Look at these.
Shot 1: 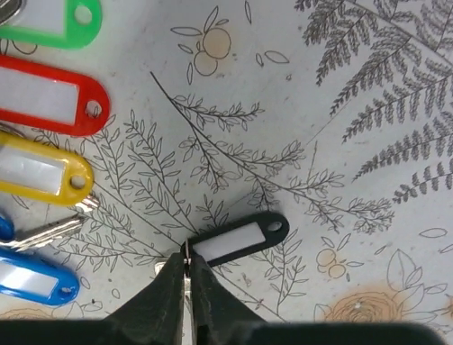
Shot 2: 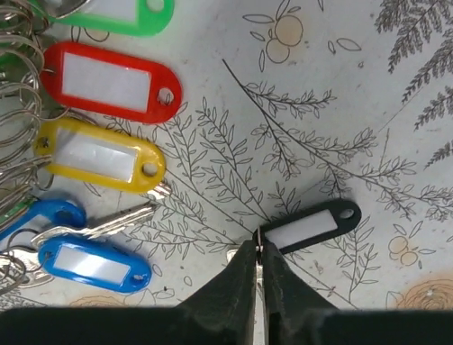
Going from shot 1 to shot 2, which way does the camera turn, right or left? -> left
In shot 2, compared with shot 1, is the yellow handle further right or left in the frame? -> right
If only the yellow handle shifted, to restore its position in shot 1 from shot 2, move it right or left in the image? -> left
